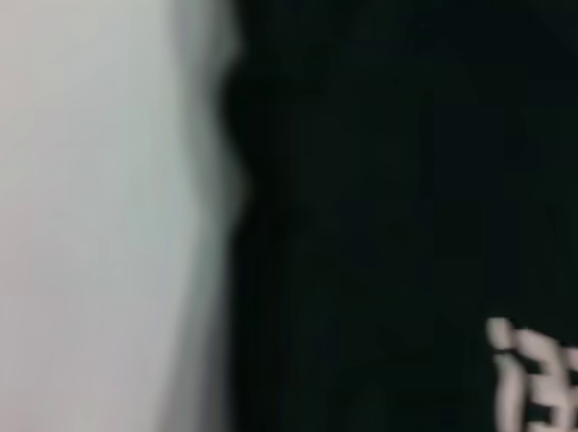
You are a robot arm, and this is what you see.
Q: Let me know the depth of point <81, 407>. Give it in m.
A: 0.217 m
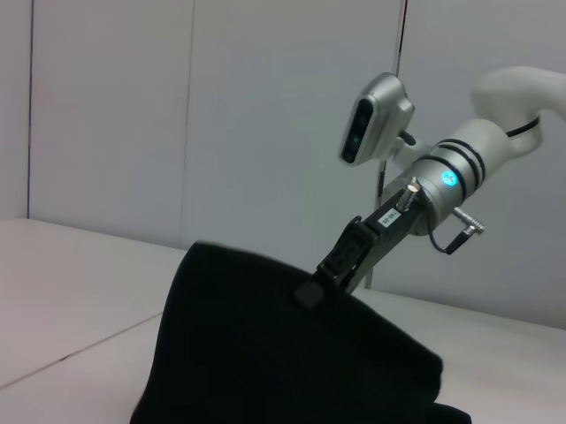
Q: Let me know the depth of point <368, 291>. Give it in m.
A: 0.888 m
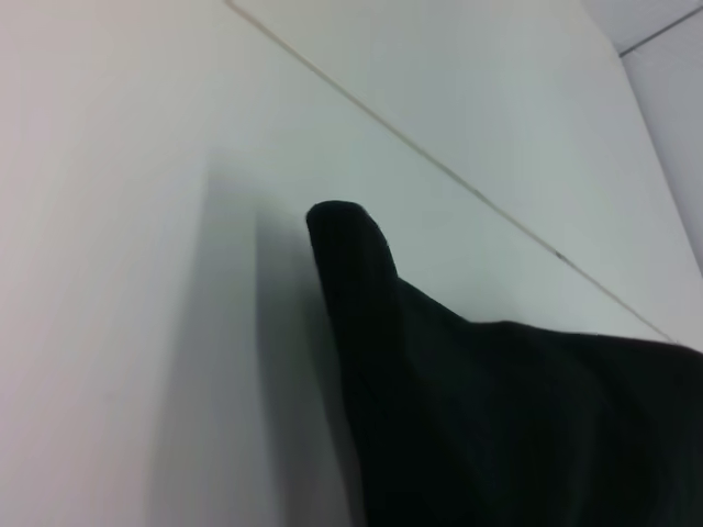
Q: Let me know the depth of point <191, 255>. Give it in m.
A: 0.215 m
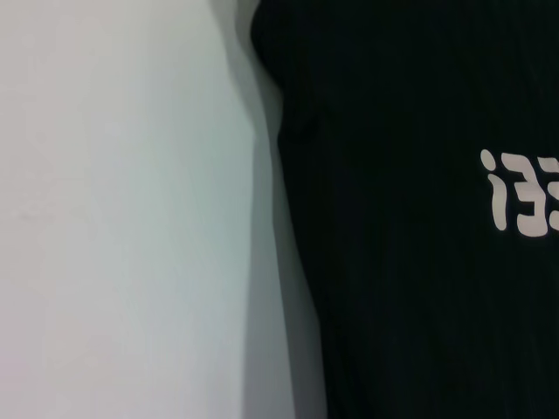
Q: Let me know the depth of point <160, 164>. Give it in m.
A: 0.197 m
